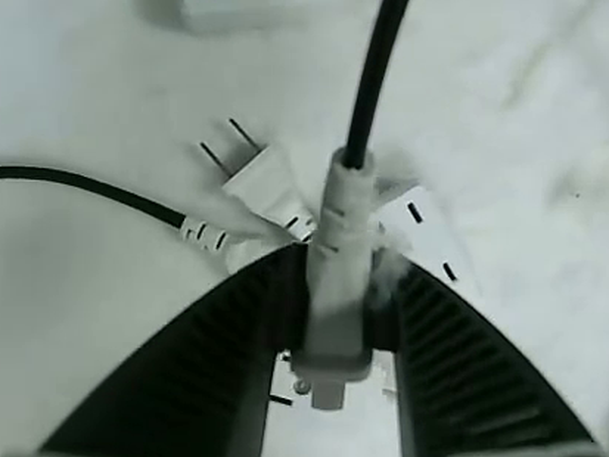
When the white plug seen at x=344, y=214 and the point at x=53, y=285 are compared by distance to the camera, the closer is the white plug seen at x=344, y=214.
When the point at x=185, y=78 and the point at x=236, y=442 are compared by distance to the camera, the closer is the point at x=236, y=442.
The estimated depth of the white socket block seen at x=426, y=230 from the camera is 20 cm.
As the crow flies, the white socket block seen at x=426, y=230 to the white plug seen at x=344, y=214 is 9 cm.
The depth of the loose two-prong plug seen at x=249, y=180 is 21 cm.
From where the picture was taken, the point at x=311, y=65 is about 23 cm away.
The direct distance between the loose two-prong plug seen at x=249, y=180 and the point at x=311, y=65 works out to 5 cm.
